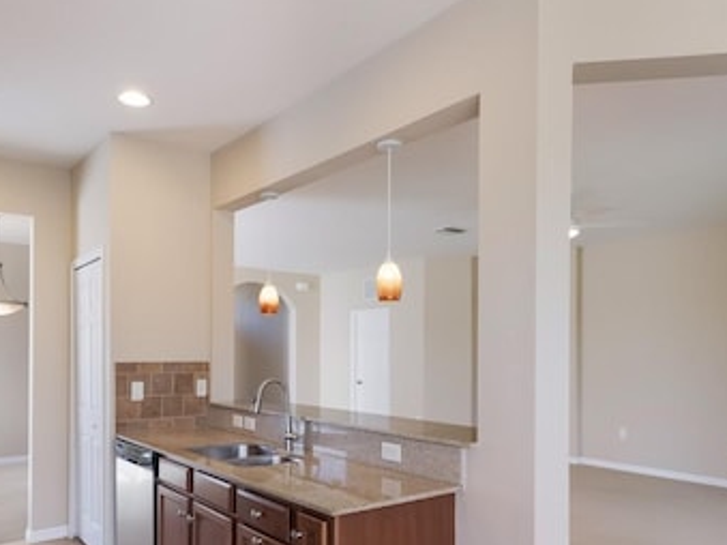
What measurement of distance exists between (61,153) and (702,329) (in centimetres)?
632

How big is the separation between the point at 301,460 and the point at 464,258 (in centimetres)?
575

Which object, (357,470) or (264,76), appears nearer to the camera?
(357,470)

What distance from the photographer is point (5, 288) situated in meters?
6.84

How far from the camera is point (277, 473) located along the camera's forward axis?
2456mm

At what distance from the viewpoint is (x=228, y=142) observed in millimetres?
4065

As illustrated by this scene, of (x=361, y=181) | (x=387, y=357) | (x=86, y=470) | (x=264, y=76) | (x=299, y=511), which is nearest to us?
(x=299, y=511)

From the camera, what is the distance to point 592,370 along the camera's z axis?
727 centimetres

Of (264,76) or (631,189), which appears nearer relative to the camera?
(264,76)

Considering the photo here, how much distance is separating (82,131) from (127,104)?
2.05 feet

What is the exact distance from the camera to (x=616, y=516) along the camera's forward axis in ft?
16.2

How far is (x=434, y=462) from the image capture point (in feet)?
7.71

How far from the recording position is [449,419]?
8.04m

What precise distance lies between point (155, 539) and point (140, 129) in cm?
253

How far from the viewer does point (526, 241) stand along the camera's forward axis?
2.15m

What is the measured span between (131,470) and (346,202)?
3.04m

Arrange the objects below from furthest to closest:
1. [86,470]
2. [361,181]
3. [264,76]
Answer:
[361,181] → [86,470] → [264,76]

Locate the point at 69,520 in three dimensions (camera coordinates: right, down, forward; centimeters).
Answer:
(-225, 190, 412)

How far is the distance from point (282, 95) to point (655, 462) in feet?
19.3

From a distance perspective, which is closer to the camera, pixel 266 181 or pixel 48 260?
pixel 266 181

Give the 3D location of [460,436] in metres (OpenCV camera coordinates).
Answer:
(0.40, 0.69, 2.38)

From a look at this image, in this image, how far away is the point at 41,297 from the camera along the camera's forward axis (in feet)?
14.0

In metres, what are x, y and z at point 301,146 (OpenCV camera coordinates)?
(-0.36, -0.69, 3.39)
